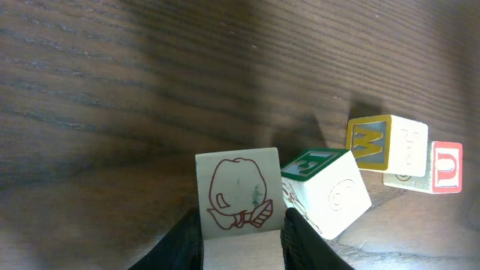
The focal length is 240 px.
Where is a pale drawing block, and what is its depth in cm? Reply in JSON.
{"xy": [387, 138], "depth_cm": 12.5}
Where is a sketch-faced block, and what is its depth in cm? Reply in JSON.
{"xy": [325, 192], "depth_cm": 10.6}
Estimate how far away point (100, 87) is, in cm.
9.9
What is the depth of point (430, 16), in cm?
18.9
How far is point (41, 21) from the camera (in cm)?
9.2
